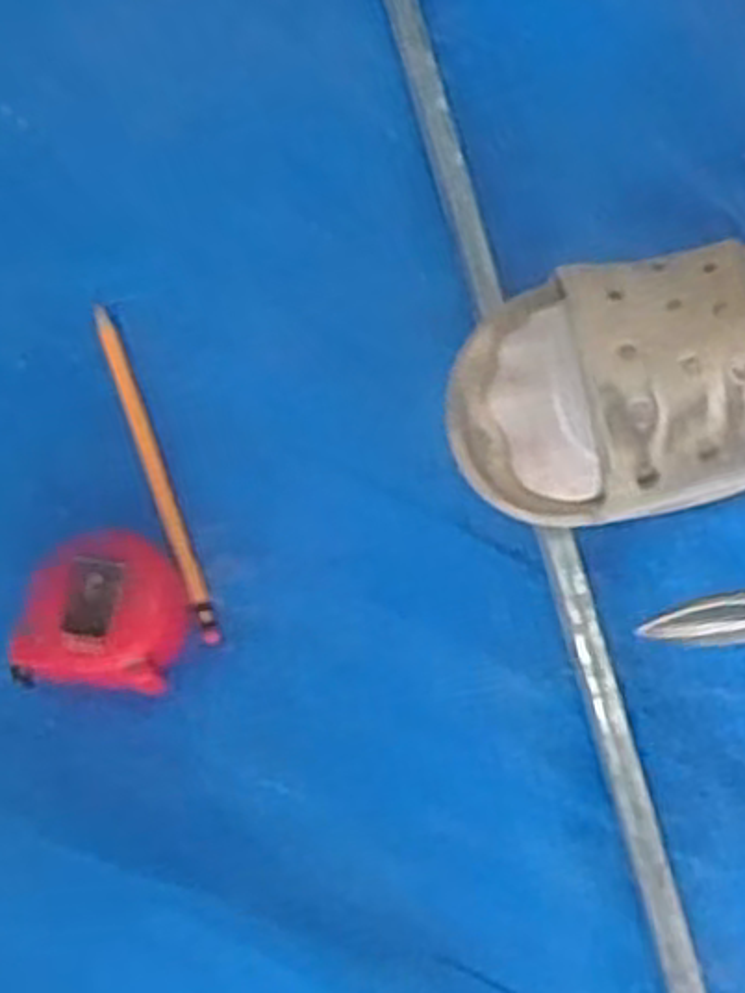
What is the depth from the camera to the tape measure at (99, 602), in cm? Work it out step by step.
Edge pixels: (13, 627), (191, 627)
Physical span parallel to the image plane ~ 7.4 cm
Span in the image = 191 - 13 = 178 px
Focal length ~ 1240 px
Distance = focal length * physical span / span in the image = 1240 * 7.4 / 178 = 51.6 cm
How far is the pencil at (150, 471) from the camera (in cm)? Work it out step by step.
Edge pixels: (97, 304), (214, 644)
Physical span parallel to the image plane ~ 16.0 cm
Span in the image = sqrt((214 - 97)**2 + (644 - 304)**2) = 360 px
Distance = focal length * physical span / span in the image = 1240 * 16.0 / 360 = 55.1 cm
